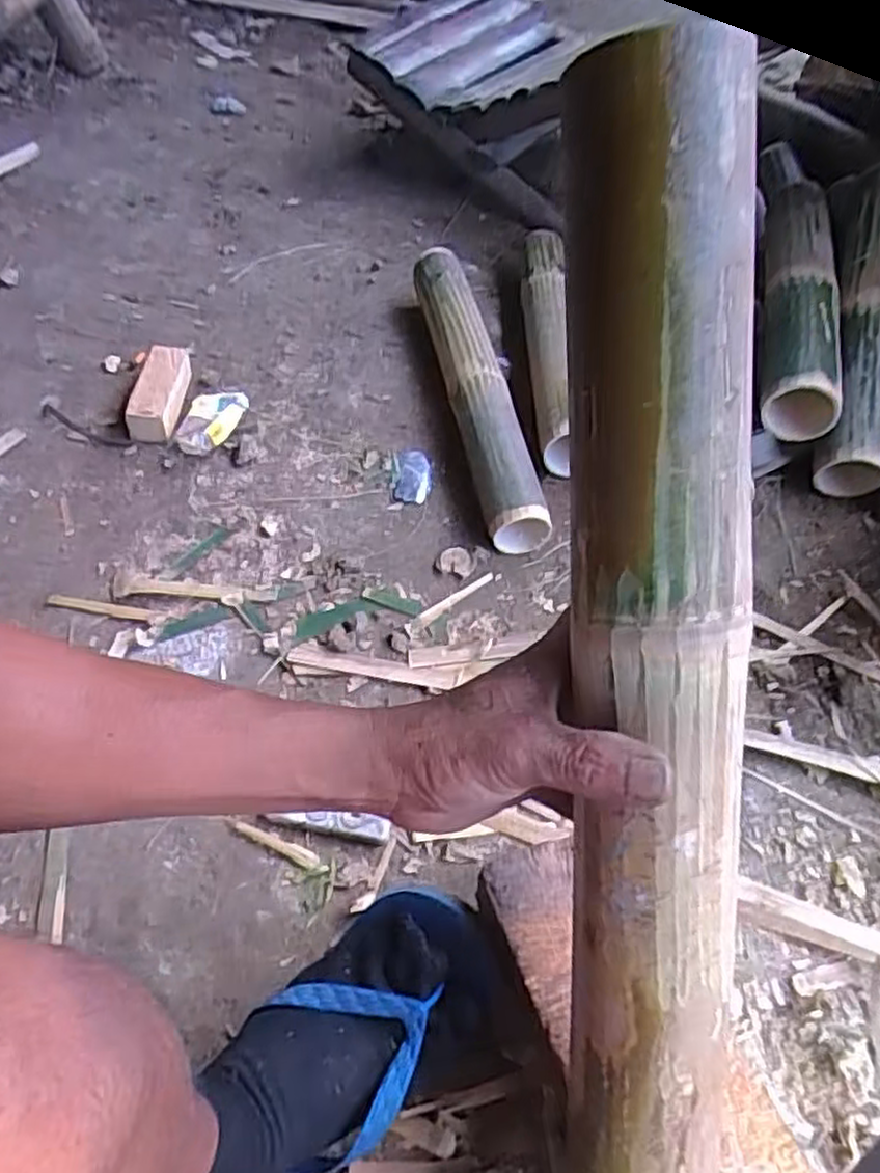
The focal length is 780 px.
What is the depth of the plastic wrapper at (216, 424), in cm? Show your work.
Edge pixels: (229, 391), (188, 455)
Physical span ≈ 9.2 cm
Span in pixels = √((229 − 188)² + (455 − 391)²) = 76 px
Distance from the camera = focal length × physical span / span in pixels = 780 × 9.2 / 76 = 94.4 cm
